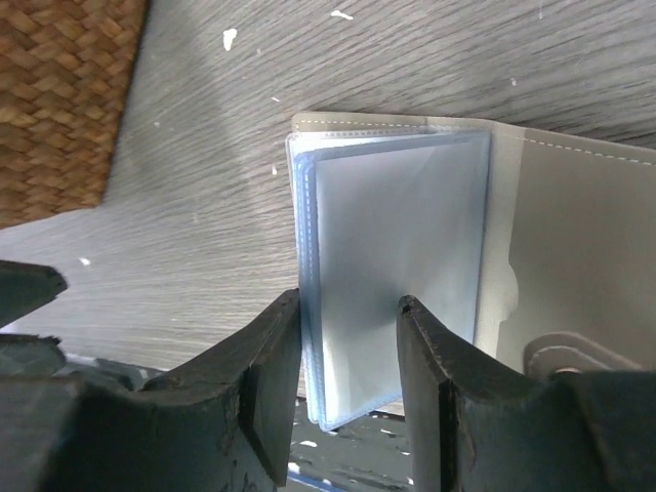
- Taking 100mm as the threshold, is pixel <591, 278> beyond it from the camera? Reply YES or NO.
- YES
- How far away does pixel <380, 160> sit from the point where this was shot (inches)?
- 4.9in
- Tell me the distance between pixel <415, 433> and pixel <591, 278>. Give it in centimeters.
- 7.6cm
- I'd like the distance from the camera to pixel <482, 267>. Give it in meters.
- 0.157m
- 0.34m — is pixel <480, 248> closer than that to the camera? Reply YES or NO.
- YES
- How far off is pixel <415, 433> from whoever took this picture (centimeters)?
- 10.1cm
